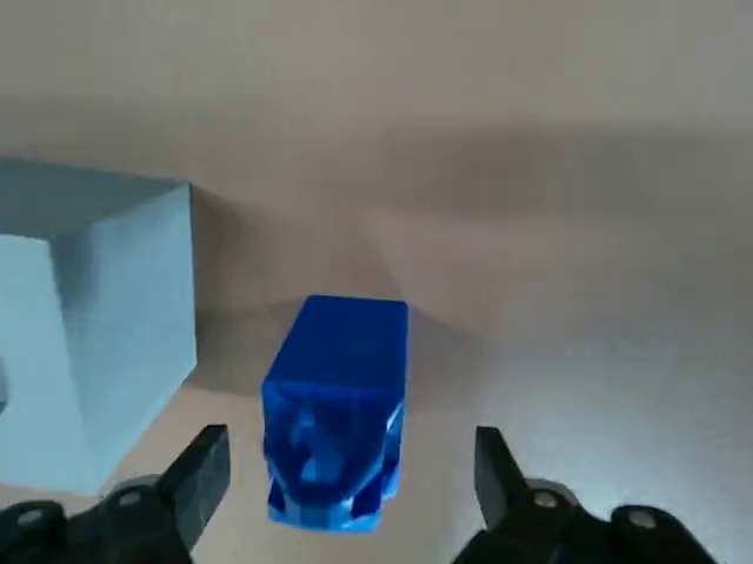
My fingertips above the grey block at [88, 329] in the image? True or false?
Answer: false
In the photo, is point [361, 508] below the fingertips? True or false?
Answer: true
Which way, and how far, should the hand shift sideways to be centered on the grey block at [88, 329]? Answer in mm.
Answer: left: 78 mm
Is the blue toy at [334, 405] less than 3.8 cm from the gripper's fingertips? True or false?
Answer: true
